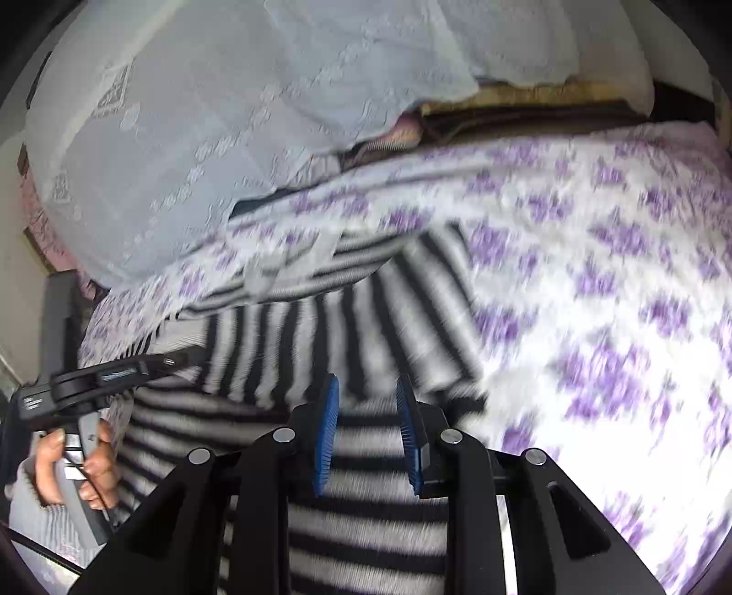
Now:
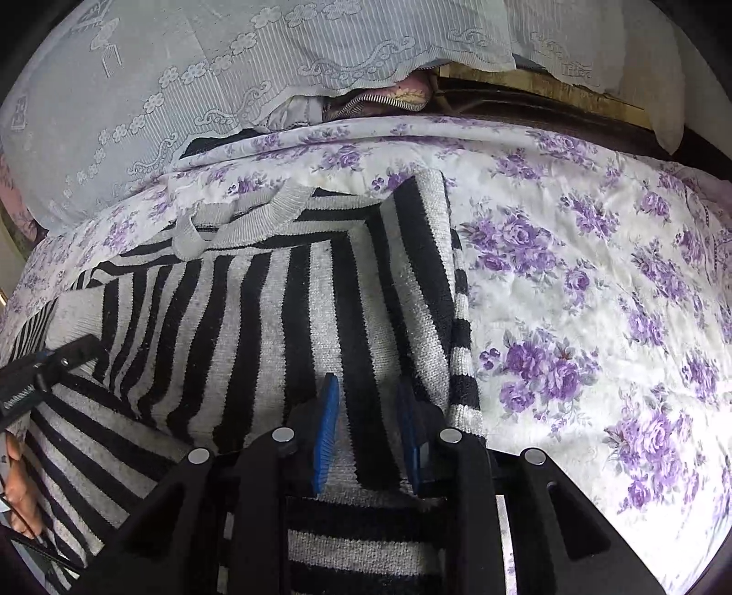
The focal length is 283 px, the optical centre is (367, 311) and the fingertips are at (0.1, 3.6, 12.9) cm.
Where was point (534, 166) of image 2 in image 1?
[497, 177]
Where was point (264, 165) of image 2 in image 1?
[302, 220]
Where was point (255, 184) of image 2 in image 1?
[298, 236]
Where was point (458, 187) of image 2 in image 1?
[436, 215]
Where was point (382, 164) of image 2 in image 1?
[385, 207]
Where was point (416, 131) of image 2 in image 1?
[404, 175]
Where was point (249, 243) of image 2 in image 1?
[303, 279]
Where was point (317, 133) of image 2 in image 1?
[336, 189]
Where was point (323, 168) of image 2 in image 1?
[345, 216]
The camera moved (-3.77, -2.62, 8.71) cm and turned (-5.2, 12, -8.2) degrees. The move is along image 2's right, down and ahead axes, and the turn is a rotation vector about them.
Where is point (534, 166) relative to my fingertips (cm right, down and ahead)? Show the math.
In image 1: (497, 177)
Lens distortion: too large to triangulate
Depth by eye ~ 19.2 cm
Right of the camera ~ 14.6 cm
Down from the camera ~ -12.7 cm
From the fingertips = (right, down, depth) - fingertips = (14.6, -12.7, 19.2) - (0.1, 3.6, 12.9) = (14.5, -16.3, 6.3) cm
Would the fingertips close on that exact spot? no
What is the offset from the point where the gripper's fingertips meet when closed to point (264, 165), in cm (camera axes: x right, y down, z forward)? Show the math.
In image 1: (302, 220)
Lens distortion: too large to triangulate
Depth by eye ~ 26.0 cm
Right of the camera ~ -11.1 cm
Down from the camera ~ -15.6 cm
From the fingertips = (right, down, depth) - fingertips = (-11.1, -15.6, 26.0) - (0.1, 3.6, 12.9) = (-11.2, -19.2, 13.1) cm
Would the fingertips close on that exact spot? no
